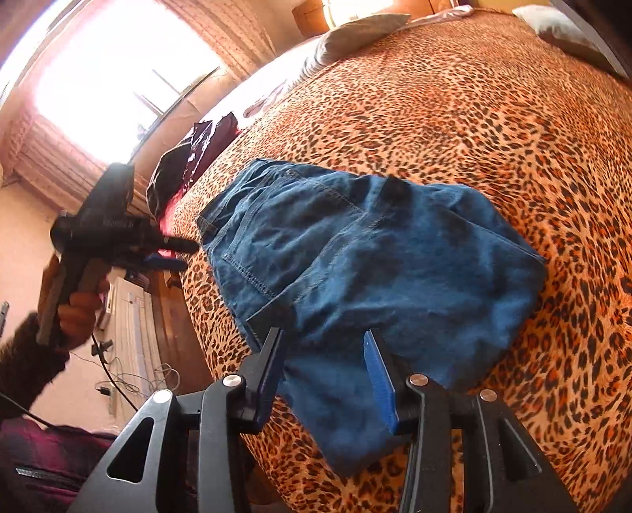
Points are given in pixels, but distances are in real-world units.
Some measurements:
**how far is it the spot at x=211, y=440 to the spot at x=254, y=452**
23.5 cm

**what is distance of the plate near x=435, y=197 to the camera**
can't see any plate

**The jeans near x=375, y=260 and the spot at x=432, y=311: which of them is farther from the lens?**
the jeans near x=375, y=260

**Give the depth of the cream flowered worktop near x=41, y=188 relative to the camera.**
not visible

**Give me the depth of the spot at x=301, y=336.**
20.7 cm

